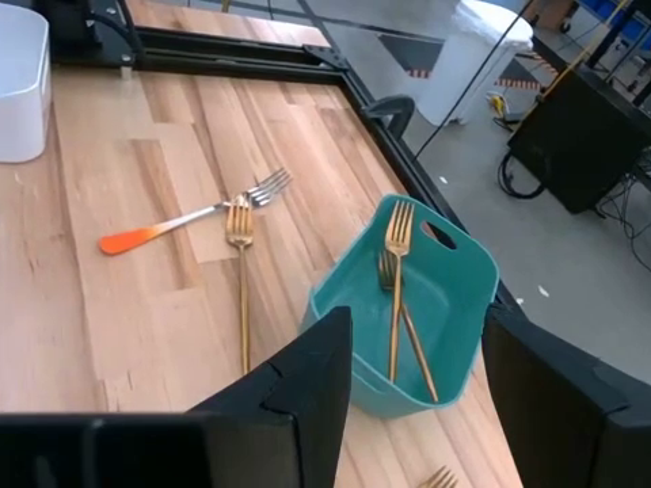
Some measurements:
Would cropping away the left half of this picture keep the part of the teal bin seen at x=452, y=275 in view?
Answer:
yes
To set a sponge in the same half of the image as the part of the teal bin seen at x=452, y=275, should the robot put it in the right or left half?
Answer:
right
